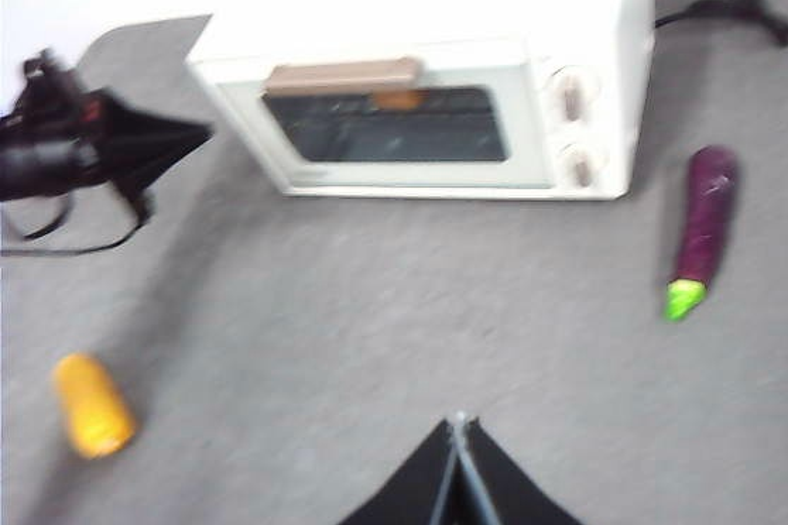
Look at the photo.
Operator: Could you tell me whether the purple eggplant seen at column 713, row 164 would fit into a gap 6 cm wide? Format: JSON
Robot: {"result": true}
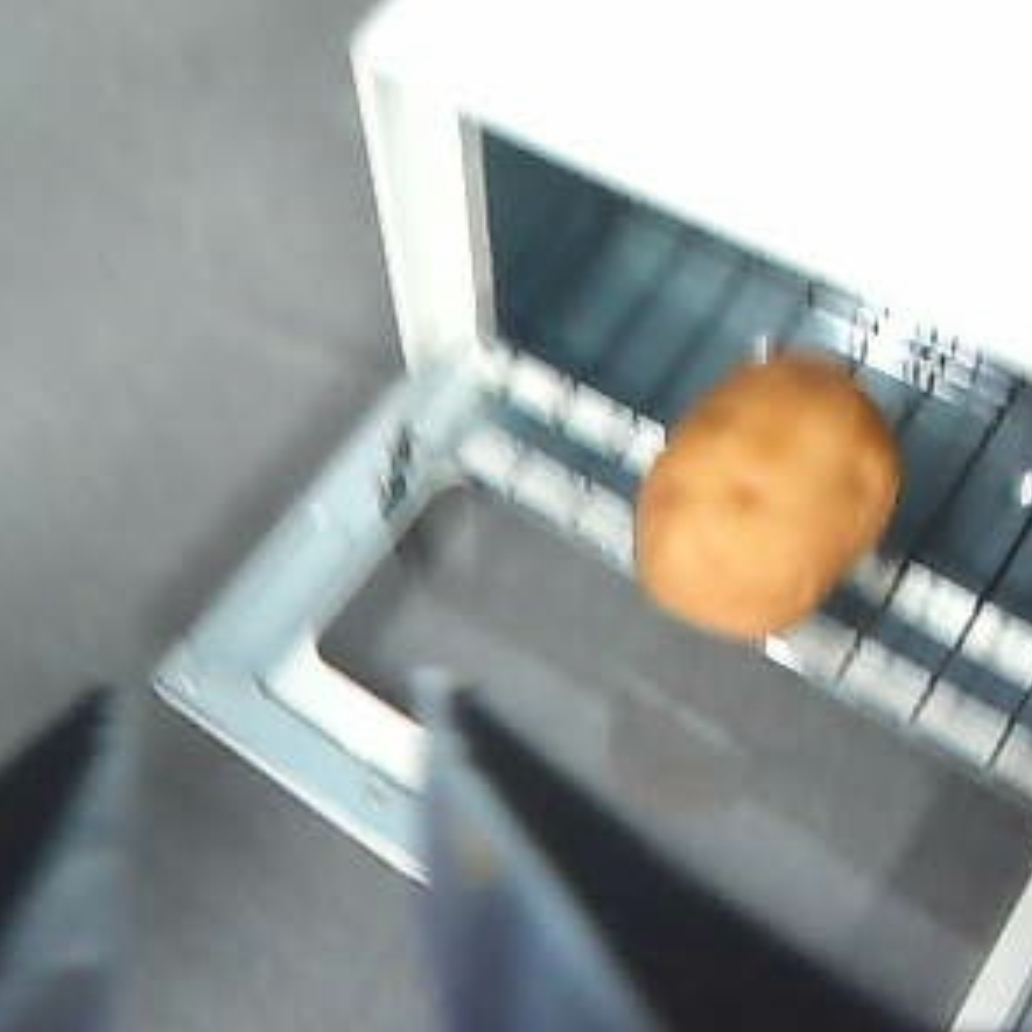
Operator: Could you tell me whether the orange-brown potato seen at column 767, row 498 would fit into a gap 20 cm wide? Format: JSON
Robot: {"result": true}
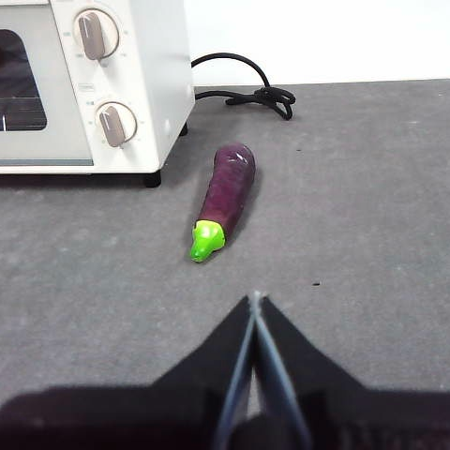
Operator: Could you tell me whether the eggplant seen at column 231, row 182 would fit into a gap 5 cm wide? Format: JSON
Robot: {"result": true}
